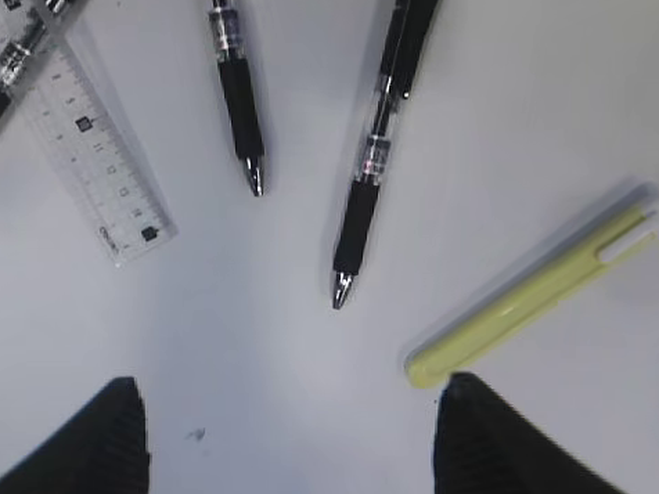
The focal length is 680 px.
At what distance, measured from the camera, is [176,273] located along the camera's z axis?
0.936 feet

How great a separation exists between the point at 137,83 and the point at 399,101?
10.6 centimetres

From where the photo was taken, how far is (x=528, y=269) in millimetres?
298

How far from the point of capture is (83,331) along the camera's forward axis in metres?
0.29

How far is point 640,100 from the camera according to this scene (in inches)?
11.40

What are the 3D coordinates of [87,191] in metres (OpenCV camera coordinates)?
(-0.099, -0.023, 0.274)

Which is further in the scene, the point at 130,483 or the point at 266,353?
the point at 266,353

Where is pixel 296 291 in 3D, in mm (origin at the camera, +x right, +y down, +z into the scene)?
(-14, 19, 291)

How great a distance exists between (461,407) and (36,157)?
0.748 feet

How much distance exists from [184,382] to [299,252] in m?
0.08

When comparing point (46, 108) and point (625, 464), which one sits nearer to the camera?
point (46, 108)

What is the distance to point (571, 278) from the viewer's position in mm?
290

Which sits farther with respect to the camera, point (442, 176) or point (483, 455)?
point (442, 176)

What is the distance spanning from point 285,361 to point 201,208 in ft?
0.25

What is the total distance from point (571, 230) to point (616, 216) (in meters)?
0.02

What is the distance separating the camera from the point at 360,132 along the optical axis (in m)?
0.28

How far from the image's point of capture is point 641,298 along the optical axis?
0.996 ft

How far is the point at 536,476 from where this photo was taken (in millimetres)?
85

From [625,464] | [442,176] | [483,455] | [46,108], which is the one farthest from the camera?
[625,464]

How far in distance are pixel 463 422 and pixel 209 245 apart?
19.7 centimetres

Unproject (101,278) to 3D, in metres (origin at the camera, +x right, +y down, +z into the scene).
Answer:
(-0.096, 0.013, 0.283)

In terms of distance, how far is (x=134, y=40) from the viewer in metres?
0.27

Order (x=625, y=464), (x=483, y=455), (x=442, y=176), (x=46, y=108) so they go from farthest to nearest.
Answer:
(x=625, y=464) > (x=442, y=176) > (x=46, y=108) > (x=483, y=455)
